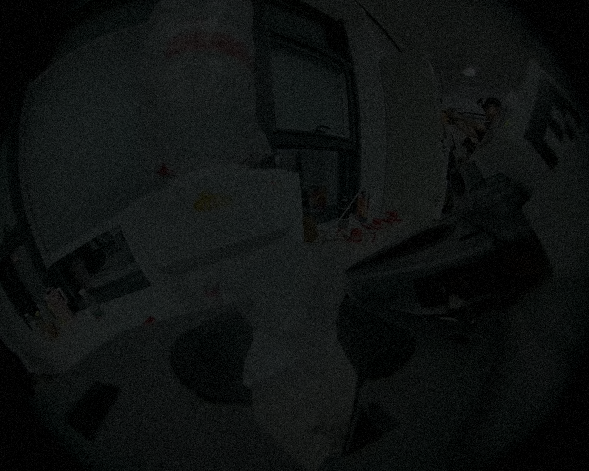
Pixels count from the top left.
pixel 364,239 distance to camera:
73.2cm.
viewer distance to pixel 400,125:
74.0cm.
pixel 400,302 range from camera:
7.0cm.
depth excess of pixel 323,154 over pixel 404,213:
46.4cm.
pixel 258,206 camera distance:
21.5cm.
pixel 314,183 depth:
149.8cm.
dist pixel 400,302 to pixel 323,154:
167.0cm.
